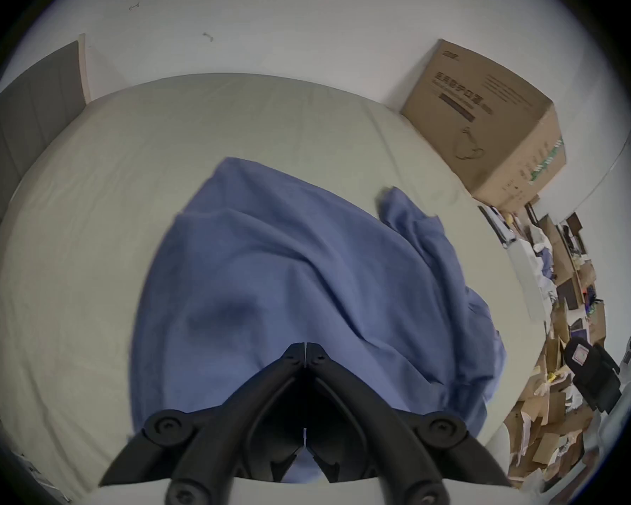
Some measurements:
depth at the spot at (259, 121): 33.7 centimeters
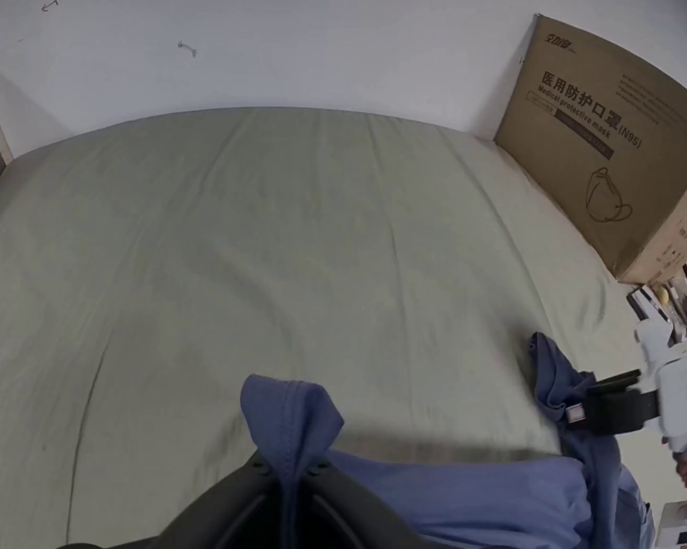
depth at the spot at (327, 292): 29.4 centimeters
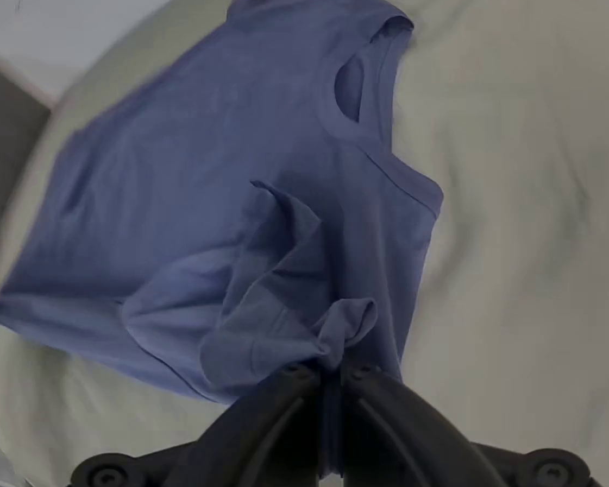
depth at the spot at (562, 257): 12.9 centimeters
